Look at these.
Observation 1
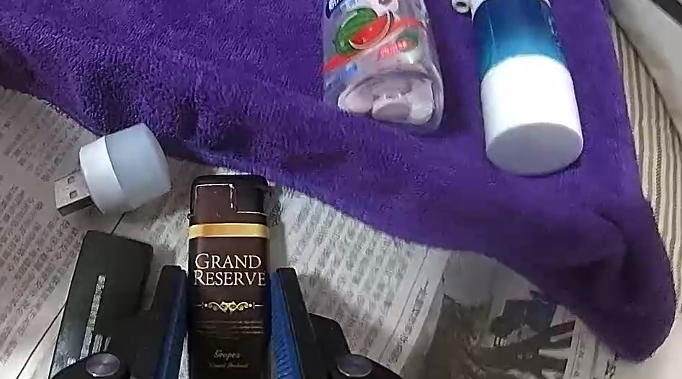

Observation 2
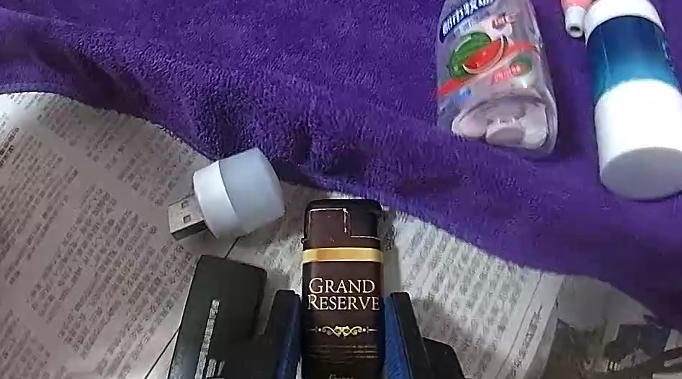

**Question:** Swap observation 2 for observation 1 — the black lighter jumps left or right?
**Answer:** left

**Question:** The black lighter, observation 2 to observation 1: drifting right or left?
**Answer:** left

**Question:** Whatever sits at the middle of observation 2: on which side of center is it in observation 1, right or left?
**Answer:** left

